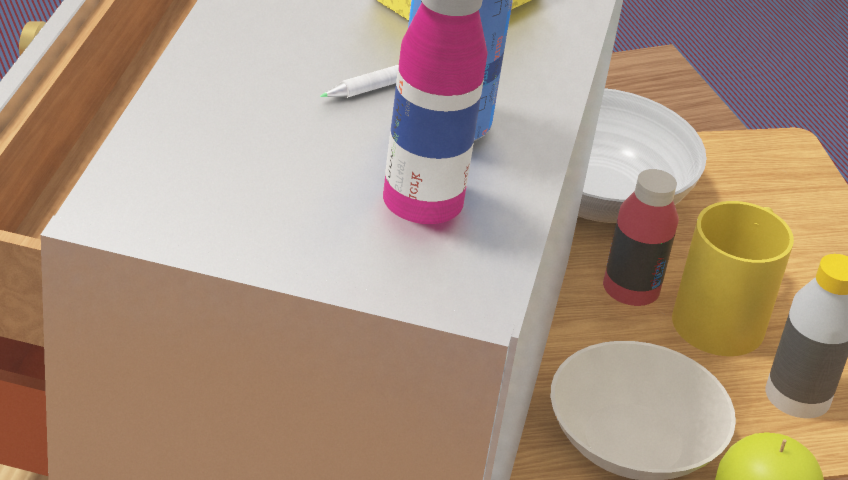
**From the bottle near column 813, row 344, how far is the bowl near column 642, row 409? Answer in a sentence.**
distance from the bottle near column 813, row 344 to the bowl near column 642, row 409 is roughly 0.4 feet

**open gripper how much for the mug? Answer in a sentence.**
The width of the mug is 0.2 feet.

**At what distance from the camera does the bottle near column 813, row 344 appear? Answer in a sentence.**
The bottle near column 813, row 344 sits 4.1 feet from the camera.

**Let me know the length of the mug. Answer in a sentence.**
Lengthwise, the mug comes in at around 0.4 feet.

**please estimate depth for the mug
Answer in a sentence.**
The distance from the camera to the mug is 4.3 feet.

